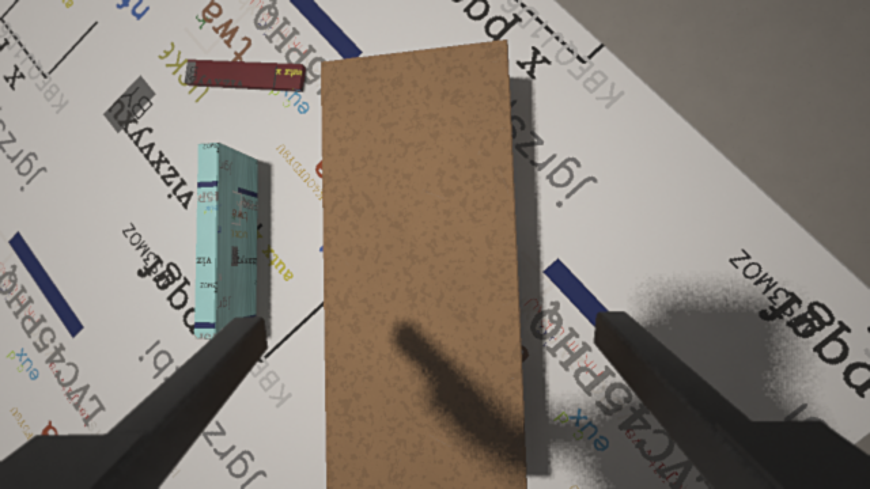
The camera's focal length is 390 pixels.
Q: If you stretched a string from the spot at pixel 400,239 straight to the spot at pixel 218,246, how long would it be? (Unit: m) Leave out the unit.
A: 0.11
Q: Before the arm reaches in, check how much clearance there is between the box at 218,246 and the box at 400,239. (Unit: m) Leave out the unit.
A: 0.07
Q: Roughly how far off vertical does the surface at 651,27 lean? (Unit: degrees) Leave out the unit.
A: 90
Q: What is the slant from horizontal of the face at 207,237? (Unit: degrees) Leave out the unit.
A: 0
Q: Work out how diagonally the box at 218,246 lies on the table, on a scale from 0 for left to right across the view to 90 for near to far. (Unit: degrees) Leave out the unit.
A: 89
